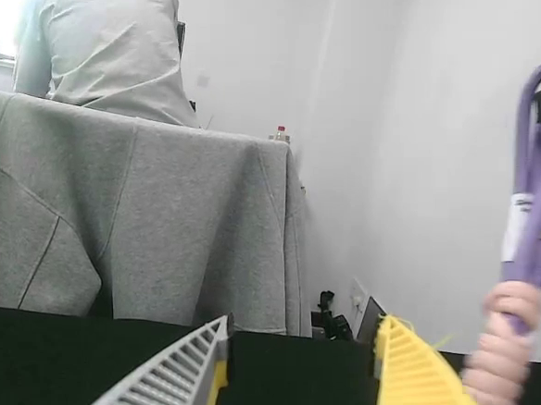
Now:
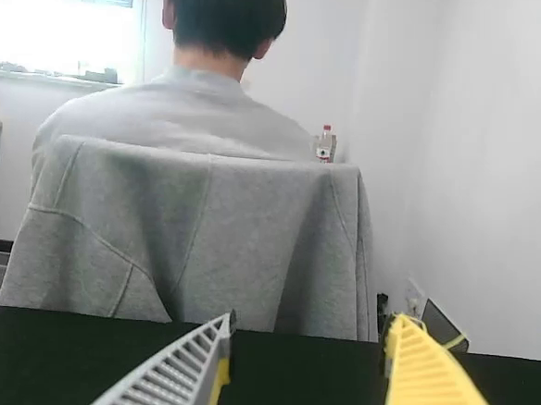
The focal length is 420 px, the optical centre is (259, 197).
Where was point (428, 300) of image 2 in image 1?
[370, 298]
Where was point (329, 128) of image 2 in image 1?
[283, 128]
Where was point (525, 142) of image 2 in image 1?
[462, 152]
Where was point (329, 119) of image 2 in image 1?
[283, 121]
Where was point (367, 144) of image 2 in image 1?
[318, 147]
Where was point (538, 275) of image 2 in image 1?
[469, 275]
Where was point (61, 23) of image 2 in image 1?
[7, 6]
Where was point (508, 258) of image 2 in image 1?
[442, 259]
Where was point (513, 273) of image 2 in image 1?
[447, 273]
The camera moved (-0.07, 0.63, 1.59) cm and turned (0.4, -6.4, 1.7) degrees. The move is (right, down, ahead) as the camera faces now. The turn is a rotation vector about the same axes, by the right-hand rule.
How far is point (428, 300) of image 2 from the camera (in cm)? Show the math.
Match in image 1: (370, 298)
Lens distortion: small
With the camera's turn undone = (370, 298) rotated by (-0.4, 6.4, -1.7) degrees = (425, 301)
Parallax in x = 425 − 428 = -3 px, too small to triangulate
Depth ≈ 184.6 cm
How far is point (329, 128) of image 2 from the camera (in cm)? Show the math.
Match in image 1: (283, 128)
Lens distortion: small
With the camera's turn undone = (283, 128) rotated by (-0.4, 6.4, -1.7) degrees = (328, 129)
Parallax in x = 328 − 329 = -1 px, too small to triangulate
Depth ≈ 227.7 cm
